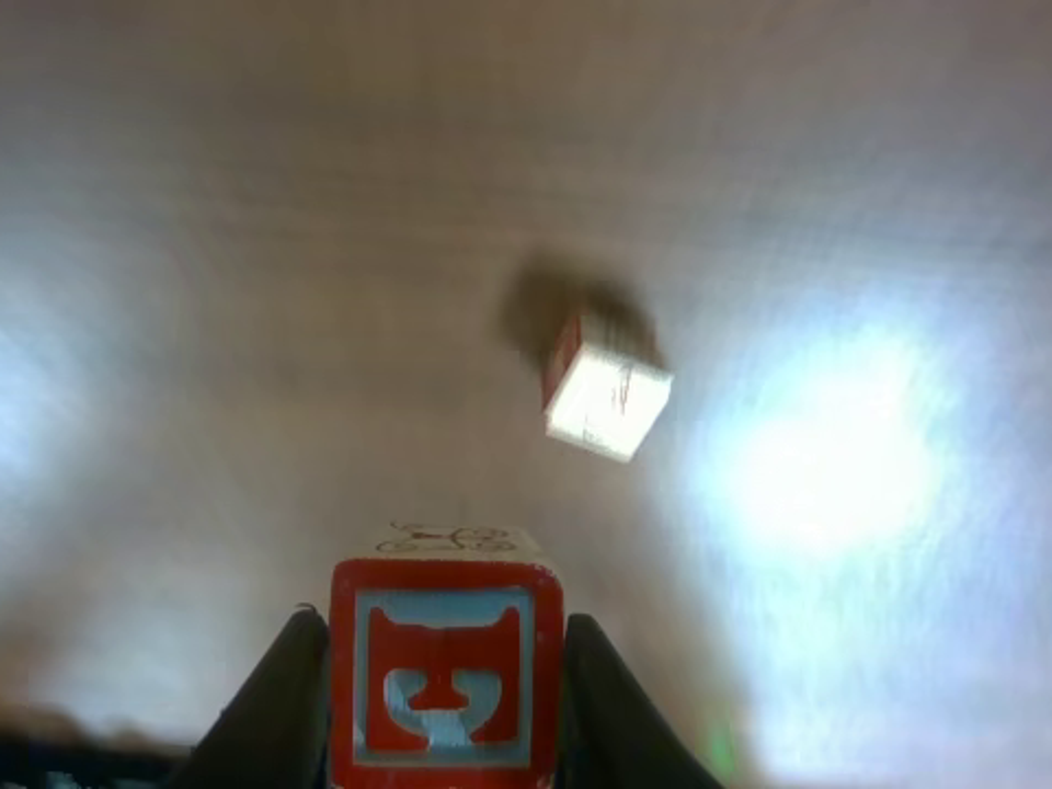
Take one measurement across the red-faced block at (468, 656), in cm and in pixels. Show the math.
Real size ≈ 2.7 cm
Opposite edges: (331, 655), (559, 658)
Size in pixels = √((559 - 331)² + (658 - 655)²) = 228 px
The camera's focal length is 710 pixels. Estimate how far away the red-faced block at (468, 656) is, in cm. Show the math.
Depth = focal length · real size / size in pixels = 710 · 2.7 / 228 = 8.4 cm
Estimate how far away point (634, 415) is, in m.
0.227
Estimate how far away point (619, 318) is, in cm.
24.6
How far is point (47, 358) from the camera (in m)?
0.281
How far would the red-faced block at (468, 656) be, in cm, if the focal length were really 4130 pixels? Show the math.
Depth = focal length · real size / size in pixels = 4130 · 2.7 / 228 = 48.9 cm
